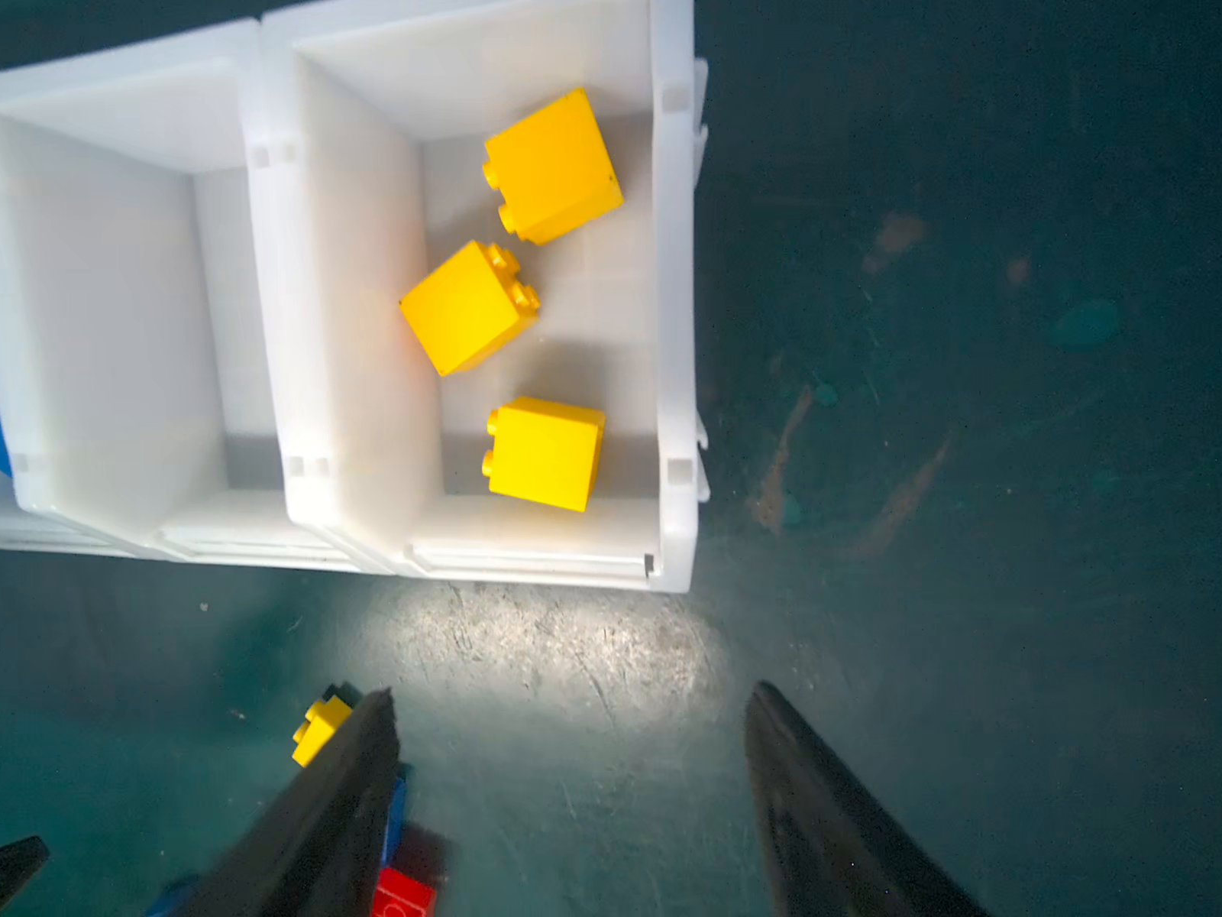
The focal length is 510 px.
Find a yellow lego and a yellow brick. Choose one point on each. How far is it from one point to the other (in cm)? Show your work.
Yellow lego: at (552, 173), depth: about 17.6 cm
Yellow brick: at (471, 307), depth: about 19.0 cm
Difference in the image plane: about 5.0 cm
Depth difference = 19.0 - 17.6 = 1.4 cm
Distance = sqrt(difference in the image plane^2 + depth difference^2) = sqrt(5.0^2 + 1.4^2) = 5.2 cm
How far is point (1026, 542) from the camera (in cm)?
19.3
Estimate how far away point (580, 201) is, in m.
0.18
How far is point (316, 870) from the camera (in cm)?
6.8
